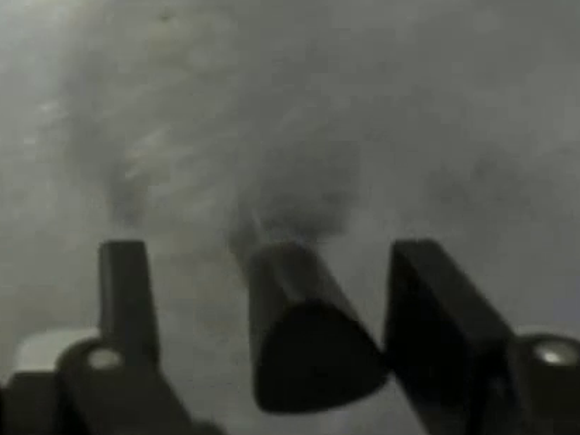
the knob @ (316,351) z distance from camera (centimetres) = 18
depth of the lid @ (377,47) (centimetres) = 19
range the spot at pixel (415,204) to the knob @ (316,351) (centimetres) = 4
